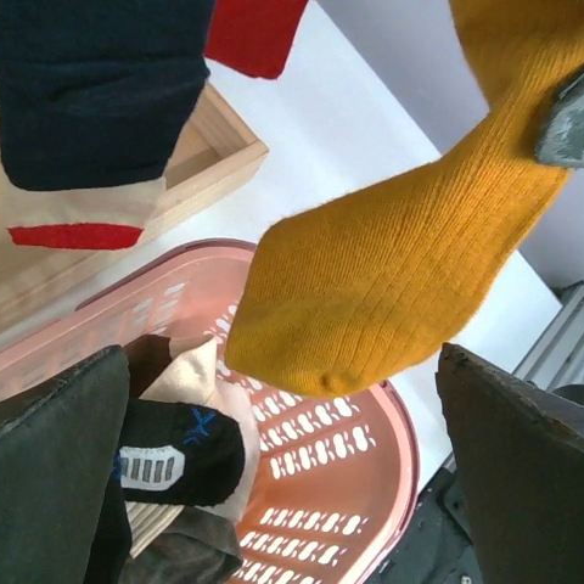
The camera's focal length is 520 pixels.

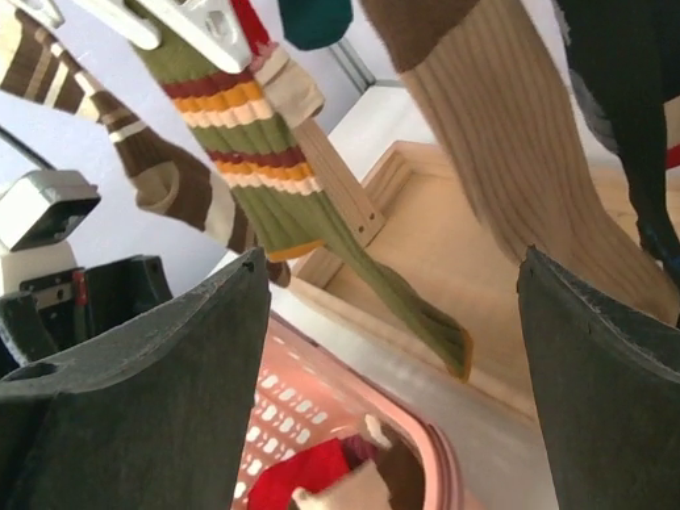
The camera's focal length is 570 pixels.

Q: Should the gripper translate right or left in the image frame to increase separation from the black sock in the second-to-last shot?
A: right
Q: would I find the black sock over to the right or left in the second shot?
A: right
